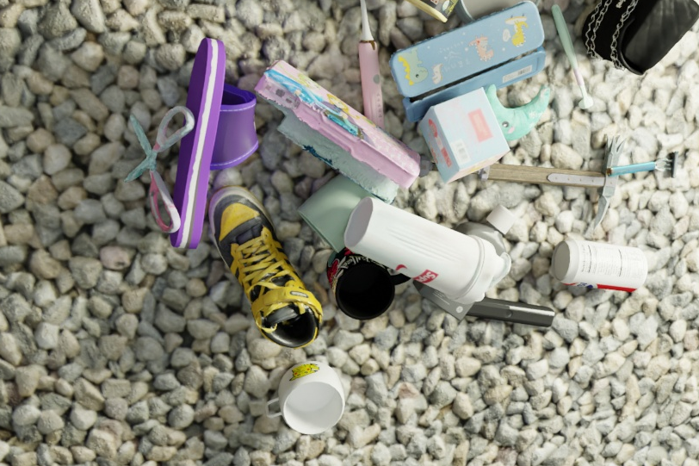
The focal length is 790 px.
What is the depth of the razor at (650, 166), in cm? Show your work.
Edges: (606, 169), (676, 170)
Actual size across the line of sight: about 10.5 cm
Size in pixels = sqrt((676 - 606)^2 + (170 - 169)^2) = 70 px
Depth = focal length * actual size / size in pixels = 790 * 10.5 / 70 = 118.5 cm
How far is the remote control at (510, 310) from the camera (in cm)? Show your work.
Edges: (471, 306), (554, 317)
Actual size across the line of sight: about 12.9 cm
Size in pixels = sqrt((554 - 471)^2 + (317 - 306)^2) = 84 px
Depth = focal length * actual size / size in pixels = 790 * 12.9 / 84 = 121.3 cm
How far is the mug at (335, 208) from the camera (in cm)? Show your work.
Edges: (361, 187), (317, 233)
Actual size across the line of sight: about 8.7 cm
Size in pixels = sqrt((361 - 317)^2 + (233 - 187)^2) = 64 px
Depth = focal length * actual size / size in pixels = 790 * 8.7 / 64 = 107.4 cm
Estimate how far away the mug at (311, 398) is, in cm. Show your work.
Edges: (266, 403), (345, 403)
Actual size across the line of sight: about 11.6 cm
Size in pixels = 345 - 266 = 79 px
Depth = focal length * actual size / size in pixels = 790 * 11.6 / 79 = 116.0 cm
